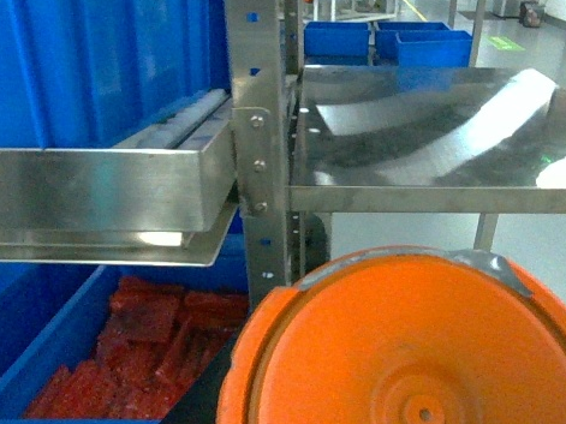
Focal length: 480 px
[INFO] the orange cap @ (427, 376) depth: 0.073 m
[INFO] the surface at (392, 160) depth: 0.680 m
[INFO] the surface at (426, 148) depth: 0.716 m
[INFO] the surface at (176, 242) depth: 0.424 m
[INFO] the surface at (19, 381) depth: 0.728 m
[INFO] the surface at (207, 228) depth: 0.392 m
